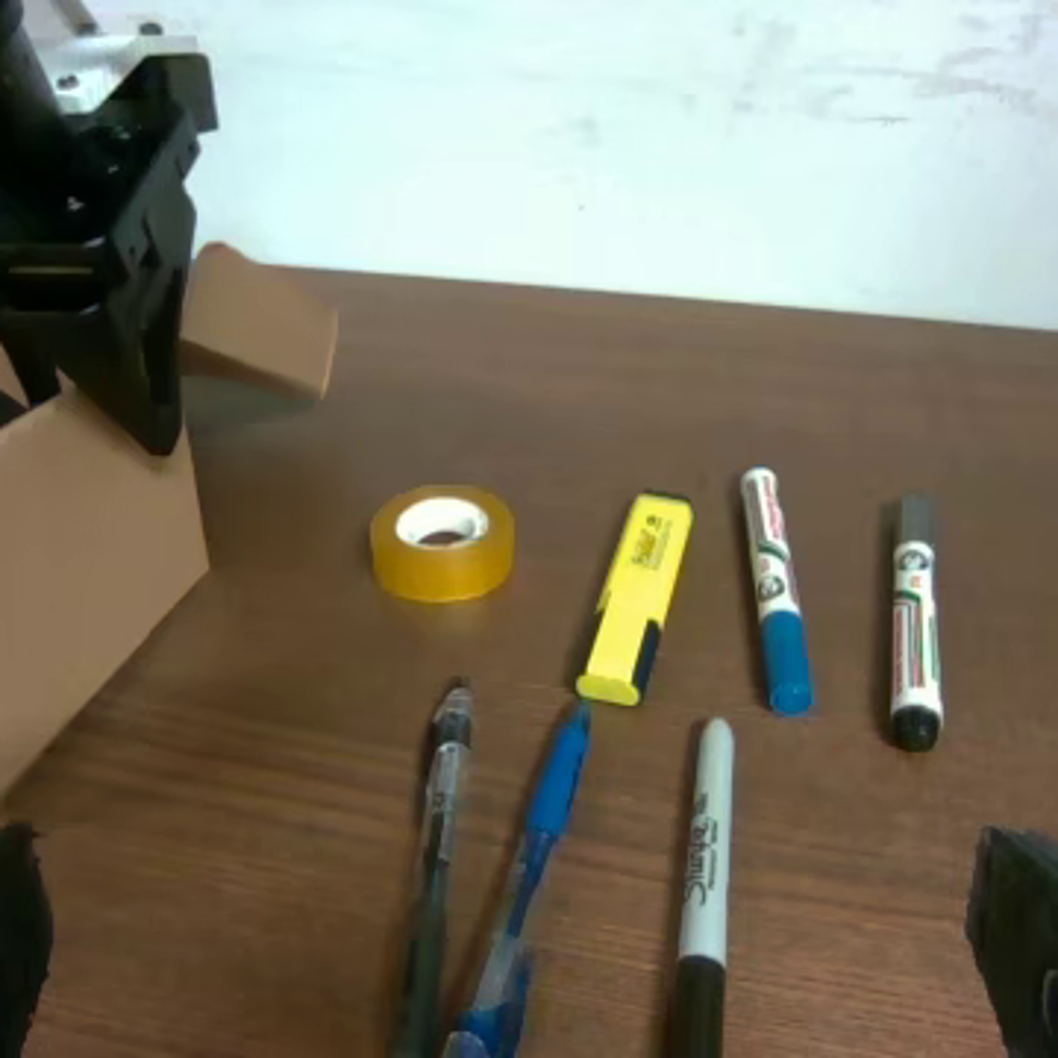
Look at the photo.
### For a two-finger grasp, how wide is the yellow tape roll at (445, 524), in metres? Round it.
My estimate is 0.05 metres.

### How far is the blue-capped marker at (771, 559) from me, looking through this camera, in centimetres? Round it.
37 centimetres from the camera.

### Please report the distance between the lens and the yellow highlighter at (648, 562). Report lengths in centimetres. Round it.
Depth: 37 centimetres.

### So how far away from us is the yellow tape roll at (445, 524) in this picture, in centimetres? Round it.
It's about 38 centimetres away.

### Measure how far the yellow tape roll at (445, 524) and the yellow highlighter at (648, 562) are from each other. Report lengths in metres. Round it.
Straight line: 0.08 metres.

